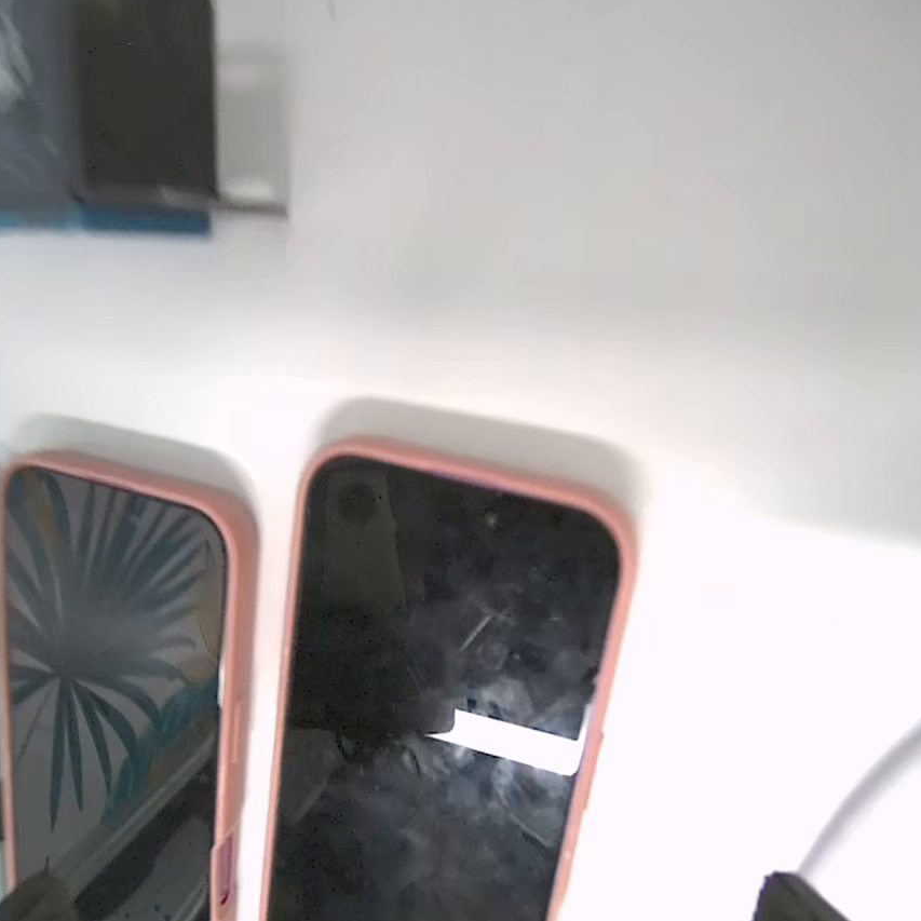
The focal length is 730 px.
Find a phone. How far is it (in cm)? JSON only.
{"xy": [463, 570], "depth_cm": 15.7}
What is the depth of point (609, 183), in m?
0.137
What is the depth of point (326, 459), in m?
0.161
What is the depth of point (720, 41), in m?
0.127
